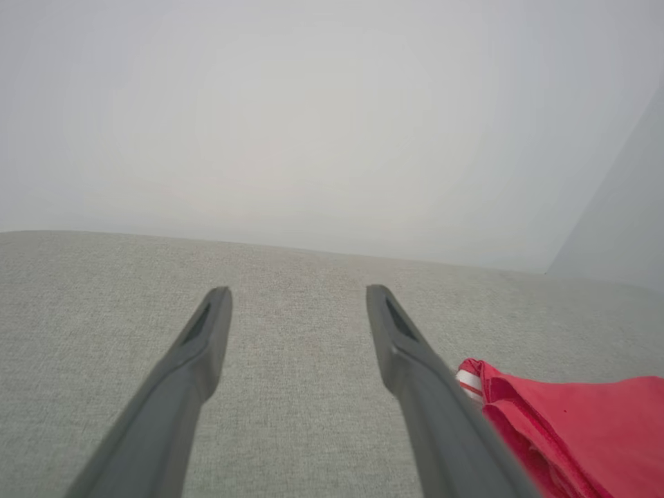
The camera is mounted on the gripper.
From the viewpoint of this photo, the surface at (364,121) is 0.540 metres away.
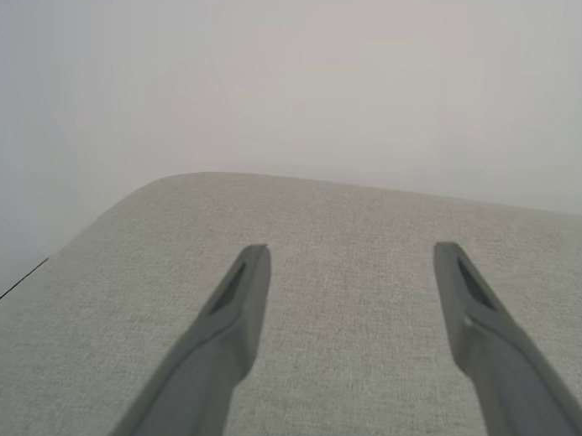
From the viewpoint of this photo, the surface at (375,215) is 0.414 metres away.
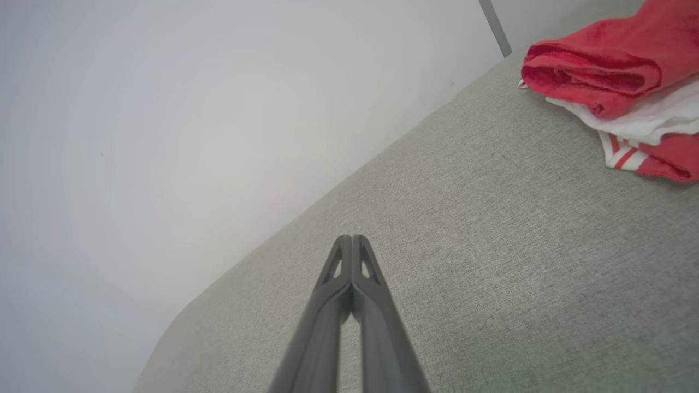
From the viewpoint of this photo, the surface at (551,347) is 0.127 metres away.
